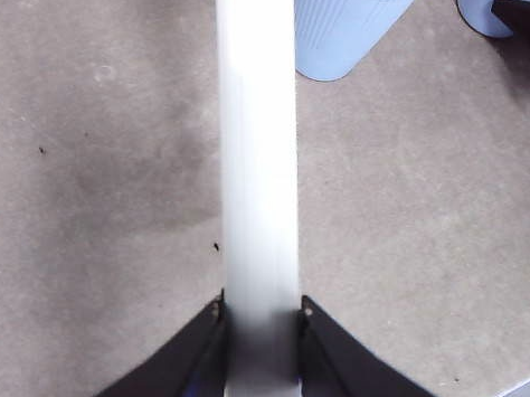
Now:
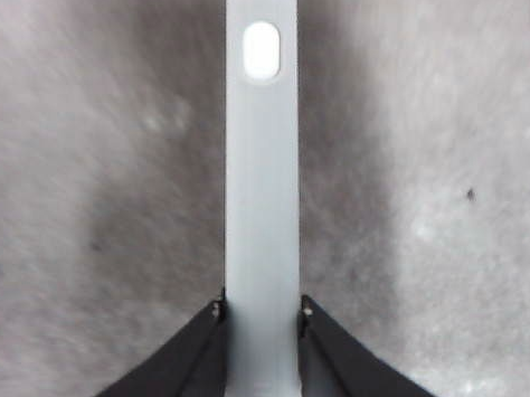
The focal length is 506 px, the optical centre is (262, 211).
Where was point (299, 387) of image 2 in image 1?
moved
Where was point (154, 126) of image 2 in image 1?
[97, 80]
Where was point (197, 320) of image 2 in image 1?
on the gripper
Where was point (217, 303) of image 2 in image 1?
on the gripper
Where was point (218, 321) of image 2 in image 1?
on the gripper
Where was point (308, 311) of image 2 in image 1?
on the gripper
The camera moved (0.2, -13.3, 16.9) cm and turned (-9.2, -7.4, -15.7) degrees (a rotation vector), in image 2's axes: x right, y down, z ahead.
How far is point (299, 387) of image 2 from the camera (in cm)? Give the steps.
In image 1: it moved, so can't triangulate
Depth by eye ≈ 11.7 cm
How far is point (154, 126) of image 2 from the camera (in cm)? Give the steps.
In image 1: (97, 80)
Lens distortion: small
Without the rotation = (97, 80) rotated by (9.2, 7.4, 15.7) degrees = (212, -38)
Parallax in y = -38 - 126 = -164 px
Pixels from centre = -38 - 211 = -249 px
Depth = (focal length * move down - pixels from centre * move ahead) / parallax = (506 * (-13.3) - (-249) * 16.9) / (-164) = (-6729.8 - (-4208.1)) / (-164) = -2521.7 / (-164) = 15.4 cm
